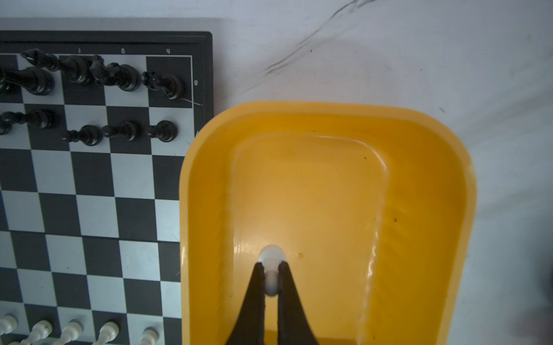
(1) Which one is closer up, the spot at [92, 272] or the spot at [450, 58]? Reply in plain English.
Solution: The spot at [450, 58] is nearer the lens.
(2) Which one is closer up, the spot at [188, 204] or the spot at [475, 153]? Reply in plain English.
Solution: The spot at [188, 204] is nearer the lens.
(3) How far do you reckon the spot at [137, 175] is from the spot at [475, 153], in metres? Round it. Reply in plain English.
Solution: ~0.28 meters
